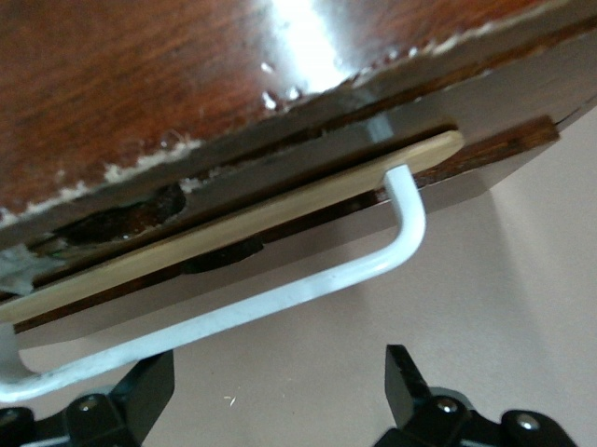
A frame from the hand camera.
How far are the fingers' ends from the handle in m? Distance from the fingertips to the handle: 0.095 meters.
